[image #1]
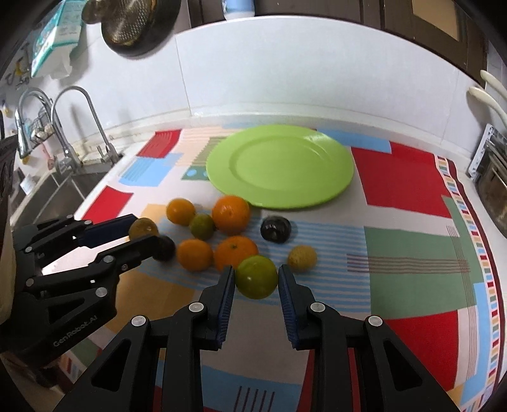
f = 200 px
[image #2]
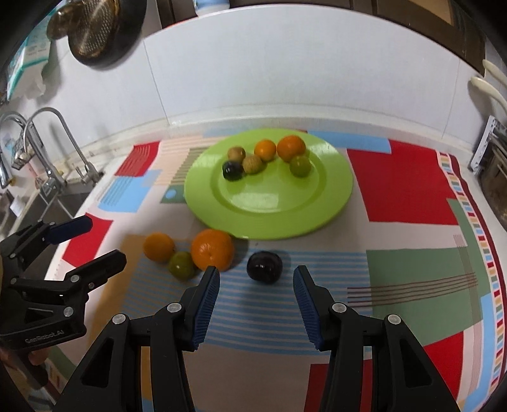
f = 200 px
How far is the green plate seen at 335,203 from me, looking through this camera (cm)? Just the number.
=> 20.1
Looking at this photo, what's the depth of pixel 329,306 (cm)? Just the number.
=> 7.5
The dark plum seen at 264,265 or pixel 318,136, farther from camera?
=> pixel 318,136
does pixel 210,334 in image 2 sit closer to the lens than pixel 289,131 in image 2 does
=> yes
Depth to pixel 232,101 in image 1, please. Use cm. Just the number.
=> 35.0
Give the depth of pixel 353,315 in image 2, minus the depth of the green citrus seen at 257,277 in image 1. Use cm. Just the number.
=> -4.9
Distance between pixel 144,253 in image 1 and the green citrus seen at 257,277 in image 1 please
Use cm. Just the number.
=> 8.4
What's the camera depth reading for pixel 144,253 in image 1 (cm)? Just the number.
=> 12.6
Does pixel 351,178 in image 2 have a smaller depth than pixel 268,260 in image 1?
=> no
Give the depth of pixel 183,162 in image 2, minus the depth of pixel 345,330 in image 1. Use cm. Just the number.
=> 25.4
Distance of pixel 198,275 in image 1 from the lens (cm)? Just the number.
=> 18.5
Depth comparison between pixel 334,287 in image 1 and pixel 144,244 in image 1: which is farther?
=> pixel 334,287 in image 1
